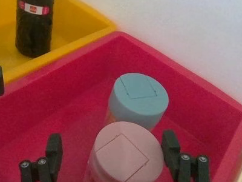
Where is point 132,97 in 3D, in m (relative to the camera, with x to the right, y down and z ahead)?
(0.009, 0.006, 0.197)

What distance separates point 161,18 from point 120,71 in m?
0.082

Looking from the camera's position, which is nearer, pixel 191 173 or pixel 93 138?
pixel 191 173

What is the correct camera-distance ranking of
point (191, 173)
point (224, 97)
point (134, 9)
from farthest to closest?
point (134, 9) > point (224, 97) > point (191, 173)

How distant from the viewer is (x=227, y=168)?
0.194 meters

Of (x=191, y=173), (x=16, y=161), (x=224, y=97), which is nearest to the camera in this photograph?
(x=191, y=173)

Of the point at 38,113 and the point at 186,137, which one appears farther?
the point at 186,137

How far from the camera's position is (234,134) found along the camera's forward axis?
0.220m

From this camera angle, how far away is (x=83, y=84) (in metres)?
0.279

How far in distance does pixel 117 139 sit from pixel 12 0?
0.281 meters

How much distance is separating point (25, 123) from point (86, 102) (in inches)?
3.10

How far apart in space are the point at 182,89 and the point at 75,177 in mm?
146

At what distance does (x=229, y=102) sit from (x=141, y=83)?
99mm

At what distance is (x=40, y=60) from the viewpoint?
0.723 feet

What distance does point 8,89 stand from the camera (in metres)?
0.187

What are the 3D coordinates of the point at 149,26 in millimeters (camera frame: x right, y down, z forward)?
(34, -79, 295)

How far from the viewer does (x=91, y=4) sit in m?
0.325

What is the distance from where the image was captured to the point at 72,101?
27.7 cm

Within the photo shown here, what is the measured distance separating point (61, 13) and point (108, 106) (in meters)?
0.194

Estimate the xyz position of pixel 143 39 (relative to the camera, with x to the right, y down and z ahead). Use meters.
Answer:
(0.028, -0.065, 0.305)

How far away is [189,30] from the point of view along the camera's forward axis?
0.886 feet

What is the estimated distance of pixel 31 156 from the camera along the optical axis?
22.1 centimetres

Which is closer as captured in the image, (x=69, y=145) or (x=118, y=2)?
(x=69, y=145)
